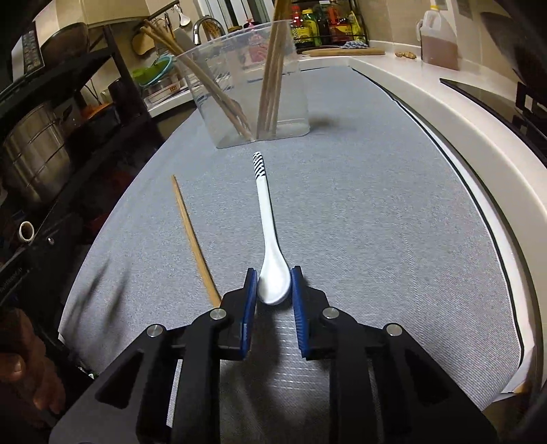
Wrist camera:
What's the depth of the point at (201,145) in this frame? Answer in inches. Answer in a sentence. In camera coordinates, the point at (201,145) has a depth of 12.6 in.
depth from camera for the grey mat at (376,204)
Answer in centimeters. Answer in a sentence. The grey mat at (376,204) is at a depth of 15.2 cm.
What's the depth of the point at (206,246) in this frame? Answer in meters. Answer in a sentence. The point at (206,246) sits 0.169 m from the camera.
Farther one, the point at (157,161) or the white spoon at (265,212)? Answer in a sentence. Seen from the camera, of the point at (157,161) and the white spoon at (265,212) the further one is the point at (157,161).
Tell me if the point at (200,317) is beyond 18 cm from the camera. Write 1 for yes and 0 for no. 0
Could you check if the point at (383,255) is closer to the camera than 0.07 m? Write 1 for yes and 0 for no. 0
